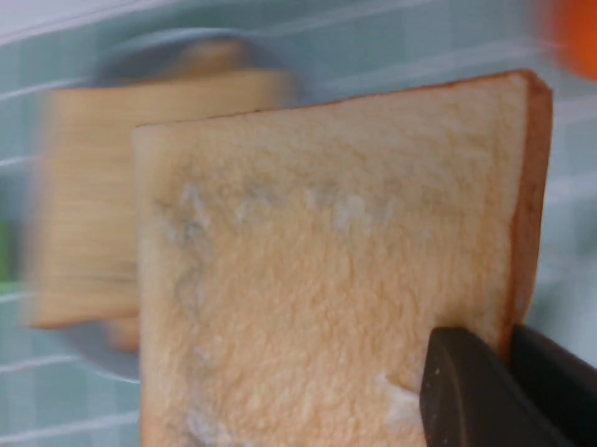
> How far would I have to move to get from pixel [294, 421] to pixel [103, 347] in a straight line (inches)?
7.8 inches
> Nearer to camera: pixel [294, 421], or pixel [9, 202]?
pixel [294, 421]
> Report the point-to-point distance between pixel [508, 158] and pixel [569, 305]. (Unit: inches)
7.4 inches
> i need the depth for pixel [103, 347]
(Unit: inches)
11.5 inches
